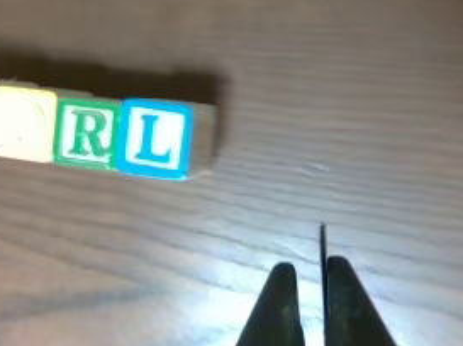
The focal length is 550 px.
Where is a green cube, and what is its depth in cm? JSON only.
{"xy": [85, 139], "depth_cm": 22.7}
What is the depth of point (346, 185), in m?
0.237
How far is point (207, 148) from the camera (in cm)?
24.2
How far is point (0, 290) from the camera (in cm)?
26.8
